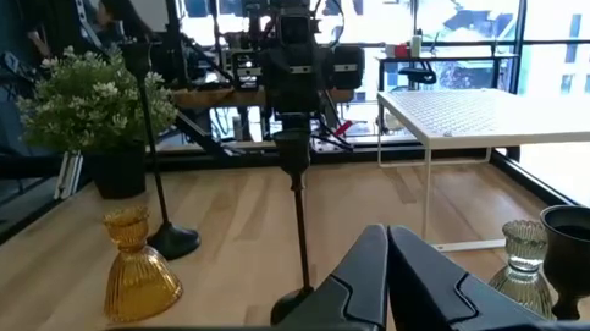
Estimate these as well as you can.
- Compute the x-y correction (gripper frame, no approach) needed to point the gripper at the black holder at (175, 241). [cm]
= 22.0 to the left, 17.4 down
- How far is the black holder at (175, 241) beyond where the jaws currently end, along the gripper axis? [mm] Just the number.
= 309
